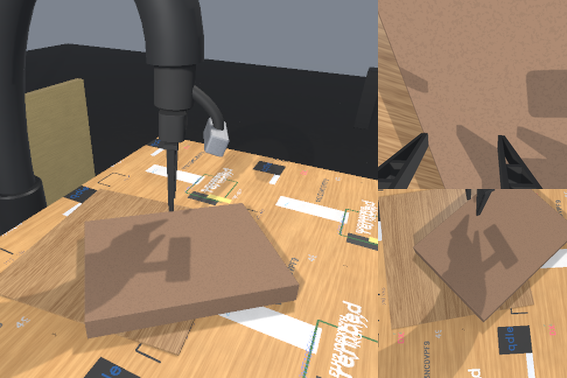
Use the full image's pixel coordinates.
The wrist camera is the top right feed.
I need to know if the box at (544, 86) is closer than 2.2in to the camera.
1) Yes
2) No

2

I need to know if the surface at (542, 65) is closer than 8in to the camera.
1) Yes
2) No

1

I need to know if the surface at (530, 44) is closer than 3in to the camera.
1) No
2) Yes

1

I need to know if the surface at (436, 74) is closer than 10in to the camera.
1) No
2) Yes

2

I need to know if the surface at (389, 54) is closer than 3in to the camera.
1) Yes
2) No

2

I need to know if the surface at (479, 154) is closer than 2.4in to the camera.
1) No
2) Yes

1

